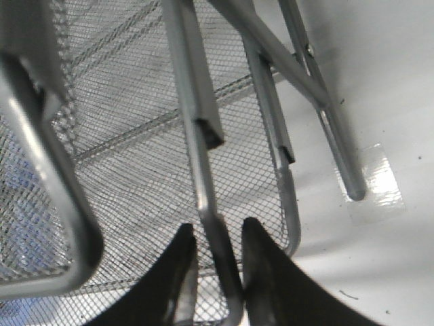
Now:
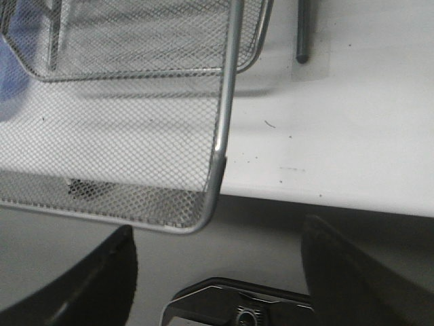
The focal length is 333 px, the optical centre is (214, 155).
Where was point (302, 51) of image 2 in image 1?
[354, 187]
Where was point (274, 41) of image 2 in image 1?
[308, 173]
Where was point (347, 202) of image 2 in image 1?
out of view
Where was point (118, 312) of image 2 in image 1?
on the gripper
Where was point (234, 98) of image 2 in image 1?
hidden
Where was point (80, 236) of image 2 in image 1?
out of view
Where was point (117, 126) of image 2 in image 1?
hidden
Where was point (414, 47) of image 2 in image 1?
out of view
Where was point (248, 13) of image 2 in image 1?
[261, 168]
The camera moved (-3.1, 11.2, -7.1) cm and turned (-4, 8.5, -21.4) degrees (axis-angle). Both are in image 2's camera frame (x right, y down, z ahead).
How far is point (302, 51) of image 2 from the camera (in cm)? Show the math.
Same point in image 1: (354, 187)
Lens distortion: small
With the camera's turn undone = (354, 187) rotated by (4, -8.5, 21.4) degrees = (283, 201)
Shift in y = 201 - 51 = 150 px
Pixels from centre = 201 - 155 = 46 px
Depth = (focal length · move down - pixels from centre · move ahead) / shift = (333 · 11.2 - 46 · (-7.1)) / 150 = (3729.6 - (-326.6)) / 150 = 4056.2 / 150 = 27.0 cm
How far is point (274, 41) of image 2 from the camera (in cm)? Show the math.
Same point in image 1: (308, 173)
Lens distortion: small
With the camera's turn undone = (308, 173) rotated by (4, -8.5, 21.4) degrees = (249, 173)
Shift in y = 173 - 41 = 132 px
Pixels from centre = 173 - 155 = 18 px
Depth = (focal length · move down - pixels from centre · move ahead) / shift = (333 · 11.2 - 18 · (-7.1)) / 132 = (3729.6 - (-127.8)) / 132 = 3857.4 / 132 = 29.2 cm
